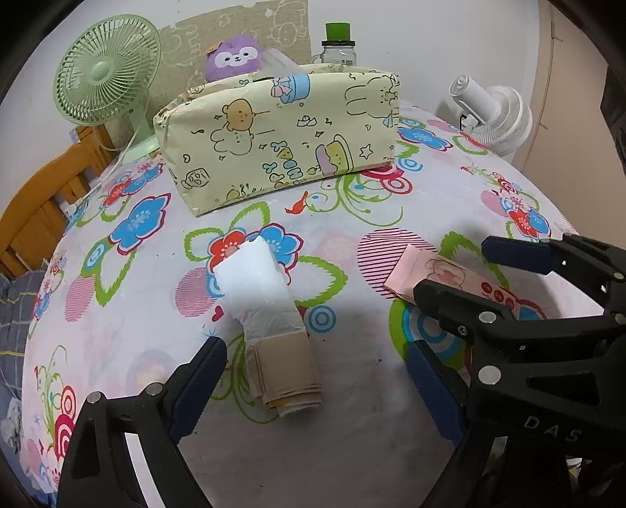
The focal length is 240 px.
### Give a pixel on the flowered tablecloth, and its distance along the optical axis in centimetres.
(x=391, y=410), 9.8 cm

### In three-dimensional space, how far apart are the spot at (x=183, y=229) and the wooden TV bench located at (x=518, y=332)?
The camera can't see the wooden TV bench from here.

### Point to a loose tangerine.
No loose tangerine in view, so I can't say.

### Are the camera and the pink tissue pack separated by more than 5.5 cm?
Yes.

### Where along the depth axis is the white-and-beige wrapped pack, counting from the camera?
I'd estimate 11.1 cm.

### Is the cream cartoon-print fabric box located at (x=282, y=133) at a shallower depth than the spot at (x=455, y=208)?
Yes.

### Compute the depth of the spot at (x=349, y=367) in camera coordinates.
That's 11.3 cm.

